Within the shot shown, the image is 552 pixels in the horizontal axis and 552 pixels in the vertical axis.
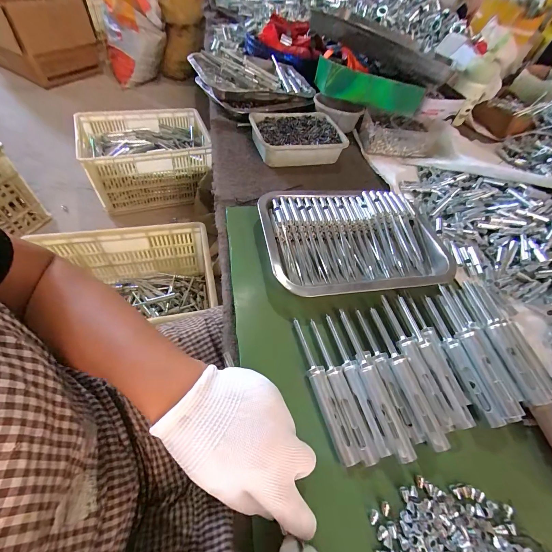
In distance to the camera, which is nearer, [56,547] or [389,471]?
[56,547]

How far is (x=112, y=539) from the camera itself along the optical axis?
0.270 meters

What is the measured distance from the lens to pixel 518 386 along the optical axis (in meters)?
0.283

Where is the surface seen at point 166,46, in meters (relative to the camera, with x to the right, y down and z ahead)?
(-0.634, -1.333, 1.578)

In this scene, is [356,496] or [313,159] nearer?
[356,496]

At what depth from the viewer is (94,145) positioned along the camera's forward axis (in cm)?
100.7

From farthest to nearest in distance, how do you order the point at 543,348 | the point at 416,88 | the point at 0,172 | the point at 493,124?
the point at 0,172 → the point at 493,124 → the point at 416,88 → the point at 543,348

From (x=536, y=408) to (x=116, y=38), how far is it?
2.413 m

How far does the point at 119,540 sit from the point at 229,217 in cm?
40.3

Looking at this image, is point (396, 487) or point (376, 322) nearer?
point (396, 487)

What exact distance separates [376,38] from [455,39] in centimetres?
38.0

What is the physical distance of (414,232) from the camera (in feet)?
1.391

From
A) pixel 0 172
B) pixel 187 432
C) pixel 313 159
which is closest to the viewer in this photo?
pixel 187 432

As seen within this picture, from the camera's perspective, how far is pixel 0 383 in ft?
0.526

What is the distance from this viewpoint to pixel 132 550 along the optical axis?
314mm

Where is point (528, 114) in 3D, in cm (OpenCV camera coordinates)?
(63.7, -40.7, 68.3)

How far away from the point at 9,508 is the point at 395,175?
62.6cm

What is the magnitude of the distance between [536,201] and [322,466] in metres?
0.513

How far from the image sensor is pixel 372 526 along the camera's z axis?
230 mm

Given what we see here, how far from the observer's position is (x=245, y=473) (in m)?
0.185

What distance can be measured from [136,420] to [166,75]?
84.82 inches

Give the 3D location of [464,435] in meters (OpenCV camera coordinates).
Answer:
(0.195, 0.164, 0.280)

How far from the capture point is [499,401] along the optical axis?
0.878 feet
